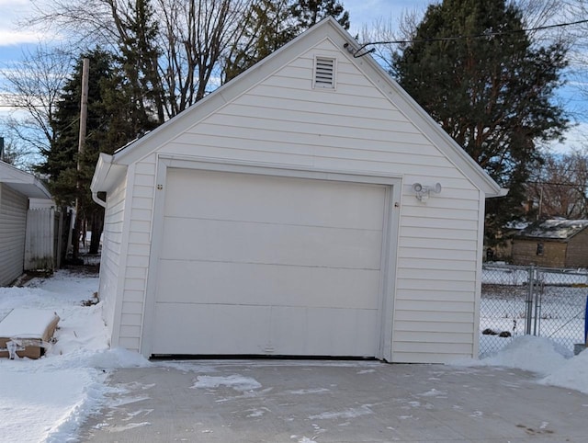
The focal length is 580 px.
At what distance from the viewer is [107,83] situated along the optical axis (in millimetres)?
21250

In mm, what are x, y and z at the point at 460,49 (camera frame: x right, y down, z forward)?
(6339, -6548, 22203)

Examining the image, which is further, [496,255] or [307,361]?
[496,255]

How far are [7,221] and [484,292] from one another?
15.1 metres

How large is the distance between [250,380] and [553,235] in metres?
36.5

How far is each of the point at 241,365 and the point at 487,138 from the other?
18.7m

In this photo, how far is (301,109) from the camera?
24.9ft

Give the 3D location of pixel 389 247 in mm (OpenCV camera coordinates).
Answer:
(1285, 354, 7891)

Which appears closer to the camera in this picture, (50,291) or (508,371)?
(508,371)

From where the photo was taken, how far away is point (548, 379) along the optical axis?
6.96 m

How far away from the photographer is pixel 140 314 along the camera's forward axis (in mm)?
7070

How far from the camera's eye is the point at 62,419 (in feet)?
14.9

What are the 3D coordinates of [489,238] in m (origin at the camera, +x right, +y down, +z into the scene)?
(8.35, 0.73, 24.97)

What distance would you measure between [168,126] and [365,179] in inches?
104

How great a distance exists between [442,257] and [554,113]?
683 inches

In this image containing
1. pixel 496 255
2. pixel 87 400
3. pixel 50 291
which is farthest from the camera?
pixel 496 255

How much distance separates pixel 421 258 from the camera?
25.9 ft

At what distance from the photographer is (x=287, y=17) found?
23.3m

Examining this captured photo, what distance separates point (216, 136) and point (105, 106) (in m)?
15.2

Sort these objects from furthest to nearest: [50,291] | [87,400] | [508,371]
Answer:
[50,291] → [508,371] → [87,400]

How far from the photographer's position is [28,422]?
4469 millimetres

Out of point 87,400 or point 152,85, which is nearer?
point 87,400

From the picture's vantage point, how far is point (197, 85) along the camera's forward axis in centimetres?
2323
